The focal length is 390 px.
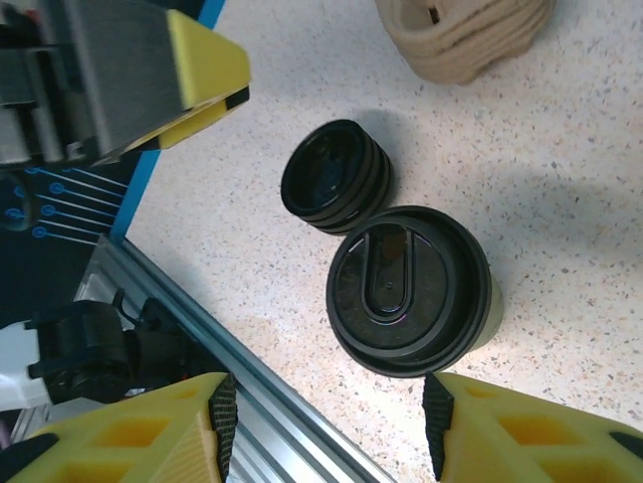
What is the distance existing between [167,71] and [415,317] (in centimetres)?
14.6

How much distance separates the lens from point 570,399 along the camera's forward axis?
0.24 meters

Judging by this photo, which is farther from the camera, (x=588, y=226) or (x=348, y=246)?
(x=588, y=226)

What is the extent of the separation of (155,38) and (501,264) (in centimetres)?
24.9

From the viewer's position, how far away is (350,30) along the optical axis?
419 mm

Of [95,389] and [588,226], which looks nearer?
[588,226]

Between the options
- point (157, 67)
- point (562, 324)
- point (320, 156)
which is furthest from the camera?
point (320, 156)

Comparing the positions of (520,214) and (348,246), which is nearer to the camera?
(348,246)

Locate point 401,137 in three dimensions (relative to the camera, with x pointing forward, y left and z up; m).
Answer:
(0.352, -0.070, 0.097)

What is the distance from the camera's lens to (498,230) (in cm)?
28.5

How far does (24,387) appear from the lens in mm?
318

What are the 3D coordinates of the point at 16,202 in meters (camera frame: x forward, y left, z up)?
(0.562, 0.443, 0.062)

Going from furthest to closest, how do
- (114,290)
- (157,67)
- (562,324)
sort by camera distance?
(114,290) → (562,324) → (157,67)

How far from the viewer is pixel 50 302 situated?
0.65 metres

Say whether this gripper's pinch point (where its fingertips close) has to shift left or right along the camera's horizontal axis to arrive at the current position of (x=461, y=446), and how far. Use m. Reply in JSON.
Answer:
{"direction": "right", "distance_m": 0.023}

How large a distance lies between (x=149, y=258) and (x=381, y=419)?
0.40 metres

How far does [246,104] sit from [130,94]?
1.238 feet

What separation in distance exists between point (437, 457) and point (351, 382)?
254 millimetres

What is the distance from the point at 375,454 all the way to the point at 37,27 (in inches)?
12.93

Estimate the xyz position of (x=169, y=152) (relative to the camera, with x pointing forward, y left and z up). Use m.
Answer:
(0.588, 0.231, 0.140)

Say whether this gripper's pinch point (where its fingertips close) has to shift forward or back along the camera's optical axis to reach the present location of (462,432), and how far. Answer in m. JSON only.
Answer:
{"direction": "back", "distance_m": 0.024}

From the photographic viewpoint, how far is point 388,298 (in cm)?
19.6

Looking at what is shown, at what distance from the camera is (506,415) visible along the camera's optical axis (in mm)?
69

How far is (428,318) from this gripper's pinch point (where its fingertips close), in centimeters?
9.8

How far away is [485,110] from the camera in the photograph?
31.1 centimetres

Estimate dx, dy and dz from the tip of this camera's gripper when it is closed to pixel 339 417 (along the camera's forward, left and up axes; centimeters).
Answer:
(23.5, -1.2, -10.9)

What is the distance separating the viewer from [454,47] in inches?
10.12
